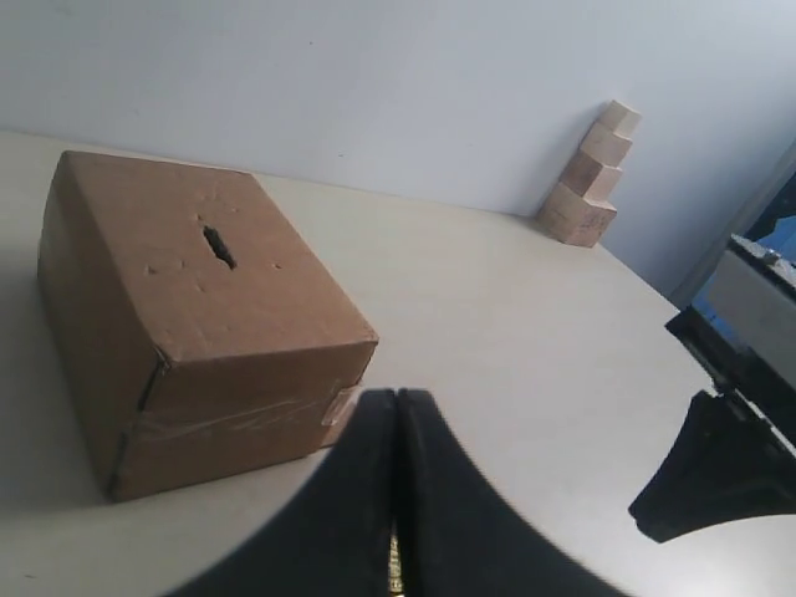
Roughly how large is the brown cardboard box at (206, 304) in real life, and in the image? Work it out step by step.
Real size ≈ 21.2 cm
Opposite edges: (171, 163), (247, 470)
Apparent size = √((247 - 171)² + (470 - 163)²) = 316 px
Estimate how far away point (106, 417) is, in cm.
31.4
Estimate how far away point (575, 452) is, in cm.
54.2
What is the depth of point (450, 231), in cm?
84.6
